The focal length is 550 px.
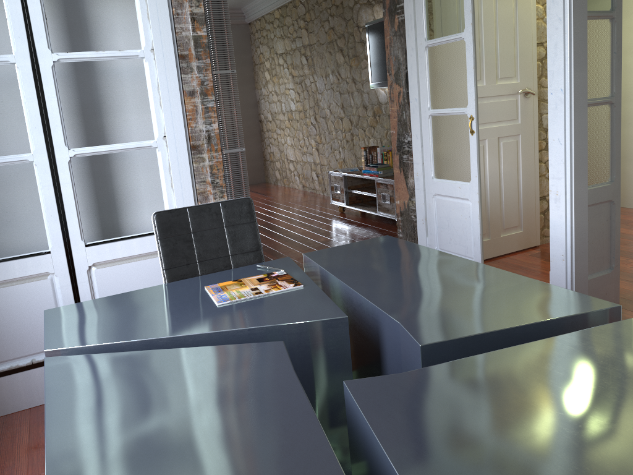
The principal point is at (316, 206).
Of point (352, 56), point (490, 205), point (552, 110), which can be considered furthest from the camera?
point (352, 56)

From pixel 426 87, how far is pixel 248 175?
6.60m

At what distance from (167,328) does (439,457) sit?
3.18ft

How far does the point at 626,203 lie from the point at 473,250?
297cm

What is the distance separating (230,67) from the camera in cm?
277

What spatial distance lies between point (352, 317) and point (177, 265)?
77 centimetres

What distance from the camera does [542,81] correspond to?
13.9ft

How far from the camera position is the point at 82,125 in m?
2.86

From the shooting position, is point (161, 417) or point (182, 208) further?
point (182, 208)

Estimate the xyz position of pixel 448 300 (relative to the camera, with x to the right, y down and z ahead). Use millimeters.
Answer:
(400, 285, 1660)

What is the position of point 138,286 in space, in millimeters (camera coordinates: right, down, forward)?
(-897, 401, 2752)

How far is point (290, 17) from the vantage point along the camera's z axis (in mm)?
7952

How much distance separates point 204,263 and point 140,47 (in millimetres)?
1374

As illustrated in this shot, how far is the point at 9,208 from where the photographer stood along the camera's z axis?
109 inches

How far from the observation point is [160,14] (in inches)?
103

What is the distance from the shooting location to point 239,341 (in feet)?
5.26

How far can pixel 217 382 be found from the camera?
129 centimetres

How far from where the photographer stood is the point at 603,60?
2822mm

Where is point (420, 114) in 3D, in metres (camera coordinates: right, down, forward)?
(0.69, -0.62, 3.63)

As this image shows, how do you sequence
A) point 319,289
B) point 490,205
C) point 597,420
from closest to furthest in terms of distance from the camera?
point 597,420 → point 319,289 → point 490,205

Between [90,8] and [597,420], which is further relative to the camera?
[90,8]

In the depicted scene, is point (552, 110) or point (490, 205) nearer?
point (552, 110)

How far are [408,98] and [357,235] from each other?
192 cm
